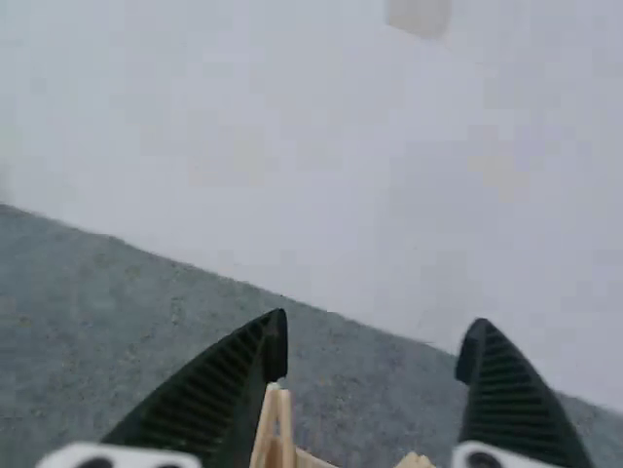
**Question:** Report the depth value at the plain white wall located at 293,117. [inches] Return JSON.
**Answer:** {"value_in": 18.4}

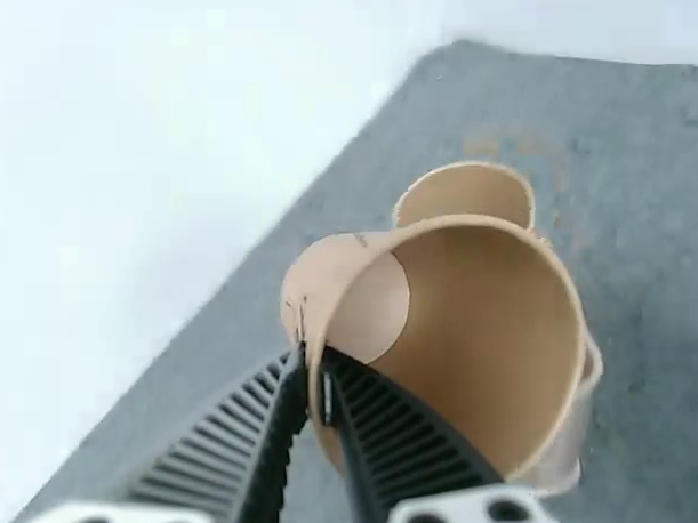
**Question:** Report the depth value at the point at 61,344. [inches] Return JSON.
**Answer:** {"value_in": 17.8}

